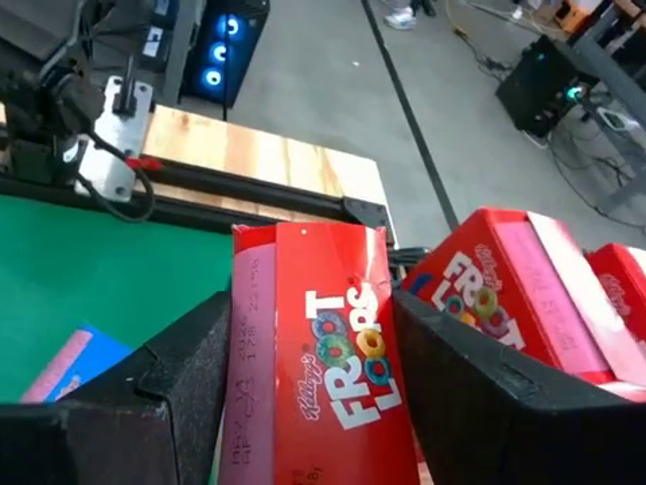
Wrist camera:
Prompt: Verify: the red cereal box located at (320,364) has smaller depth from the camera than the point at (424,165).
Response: yes

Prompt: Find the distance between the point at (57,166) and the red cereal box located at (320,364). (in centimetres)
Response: 37 cm

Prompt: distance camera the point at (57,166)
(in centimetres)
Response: 36 cm

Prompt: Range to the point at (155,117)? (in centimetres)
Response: 50 cm

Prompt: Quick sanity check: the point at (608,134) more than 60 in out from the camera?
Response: yes

